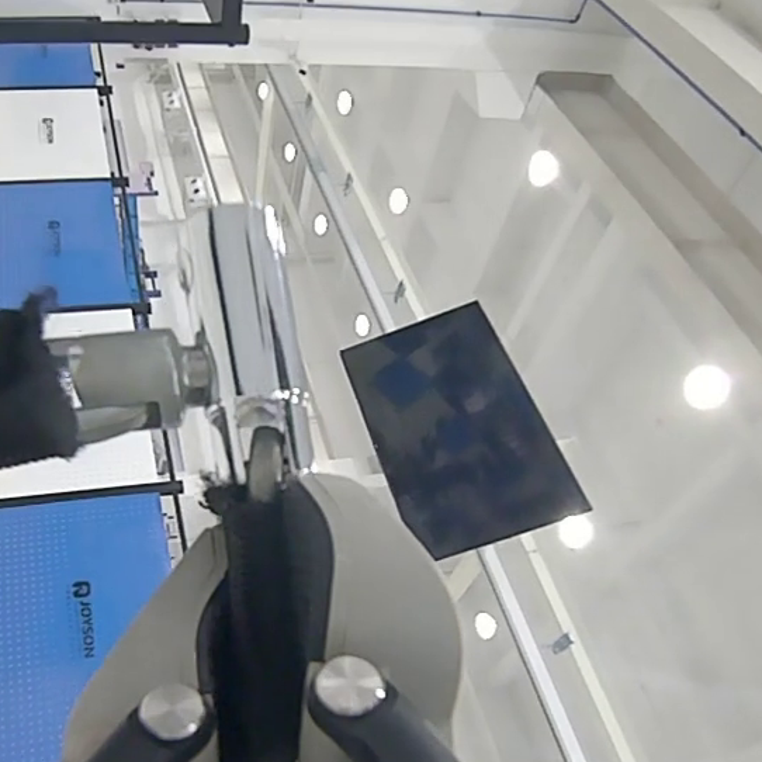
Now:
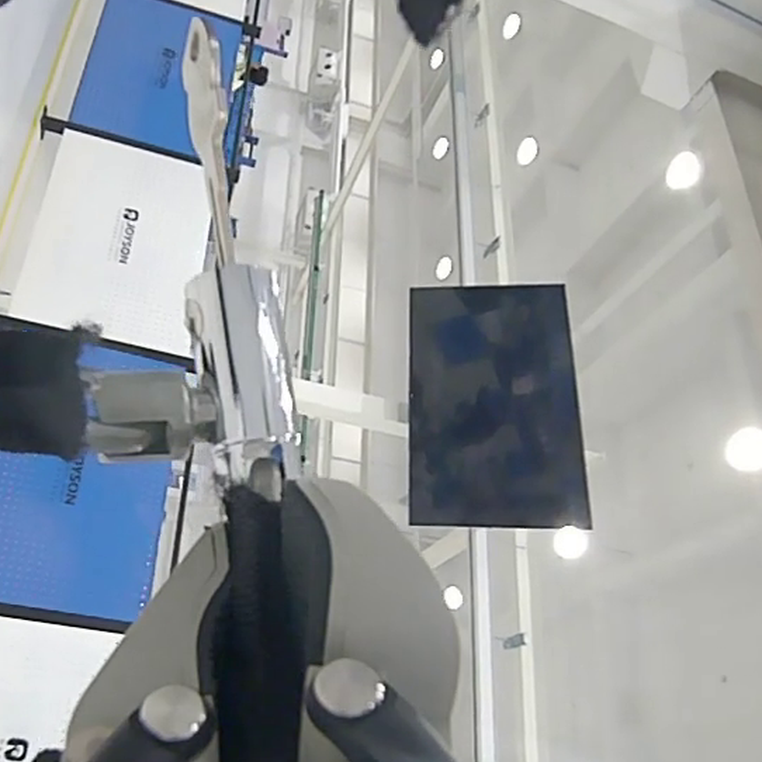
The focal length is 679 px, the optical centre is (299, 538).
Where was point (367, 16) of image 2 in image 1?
[216, 137]
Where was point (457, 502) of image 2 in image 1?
[456, 530]
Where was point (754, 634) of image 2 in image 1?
out of view
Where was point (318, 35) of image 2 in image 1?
[179, 168]
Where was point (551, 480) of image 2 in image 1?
[536, 479]
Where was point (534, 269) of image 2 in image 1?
[444, 297]
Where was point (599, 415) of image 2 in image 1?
[556, 406]
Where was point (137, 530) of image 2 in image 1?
hidden
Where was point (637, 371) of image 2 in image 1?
[575, 355]
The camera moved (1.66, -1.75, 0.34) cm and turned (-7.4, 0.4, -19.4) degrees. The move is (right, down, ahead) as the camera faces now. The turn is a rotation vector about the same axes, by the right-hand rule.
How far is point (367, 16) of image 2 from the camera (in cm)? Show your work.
Same point in image 1: (216, 137)
Lens distortion: too large to triangulate
Depth ≈ 602.6 cm
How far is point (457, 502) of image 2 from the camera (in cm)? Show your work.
Same point in image 1: (456, 530)
Lens distortion: small
Corrected for the turn = (456, 530) rotated by (7.4, -0.4, 19.4) degrees = (460, 496)
Parallax in y = 496 − 502 = -6 px, too small to triangulate
Depth ≈ 283.3 cm
